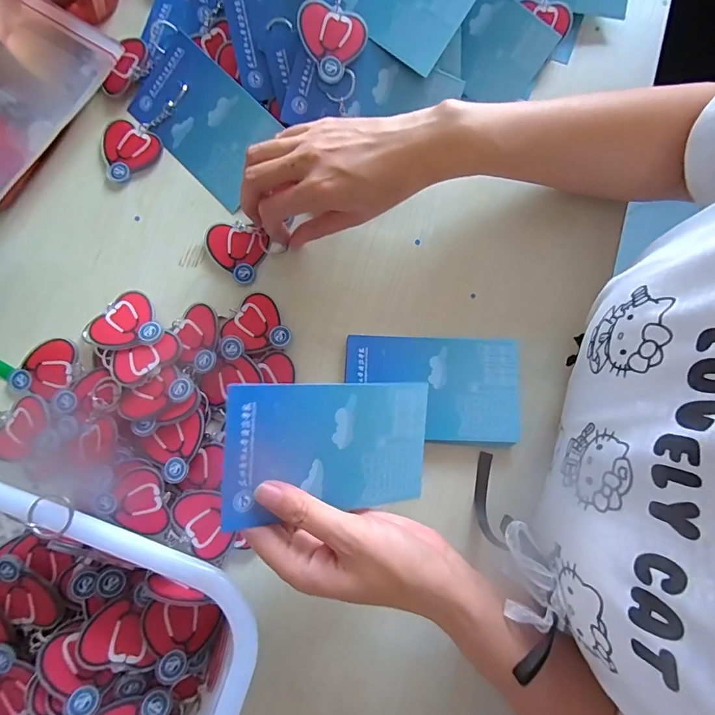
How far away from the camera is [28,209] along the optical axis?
1.151 feet

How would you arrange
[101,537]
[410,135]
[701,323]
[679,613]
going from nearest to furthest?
1. [679,613]
2. [701,323]
3. [101,537]
4. [410,135]

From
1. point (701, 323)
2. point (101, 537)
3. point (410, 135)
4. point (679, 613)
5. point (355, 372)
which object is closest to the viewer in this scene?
point (679, 613)

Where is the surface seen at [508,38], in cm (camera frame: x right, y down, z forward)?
(13.1, -27.7, 36.2)

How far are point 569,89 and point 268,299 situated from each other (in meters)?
0.345

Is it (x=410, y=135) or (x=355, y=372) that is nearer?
(x=410, y=135)

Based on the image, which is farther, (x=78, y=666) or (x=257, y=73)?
(x=257, y=73)

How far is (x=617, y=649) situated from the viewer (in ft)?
0.655

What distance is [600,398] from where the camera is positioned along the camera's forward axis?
0.246m

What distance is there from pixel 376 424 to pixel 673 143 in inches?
11.44

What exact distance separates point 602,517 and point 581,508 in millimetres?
14

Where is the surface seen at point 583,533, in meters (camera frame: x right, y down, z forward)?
(0.123, 0.096, 0.228)

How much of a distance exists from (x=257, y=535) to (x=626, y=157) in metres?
0.357

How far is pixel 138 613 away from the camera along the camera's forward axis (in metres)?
0.276

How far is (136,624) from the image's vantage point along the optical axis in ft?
0.900

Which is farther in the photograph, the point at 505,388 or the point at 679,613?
the point at 505,388

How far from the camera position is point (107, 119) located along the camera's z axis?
362mm

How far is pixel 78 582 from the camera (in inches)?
10.90

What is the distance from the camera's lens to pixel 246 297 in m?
0.338

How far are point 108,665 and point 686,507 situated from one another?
0.340m

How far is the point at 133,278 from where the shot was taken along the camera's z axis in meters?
0.343

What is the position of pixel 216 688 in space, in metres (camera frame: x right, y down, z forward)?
(-0.086, 0.202, 0.254)

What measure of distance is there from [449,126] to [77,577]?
0.391 m
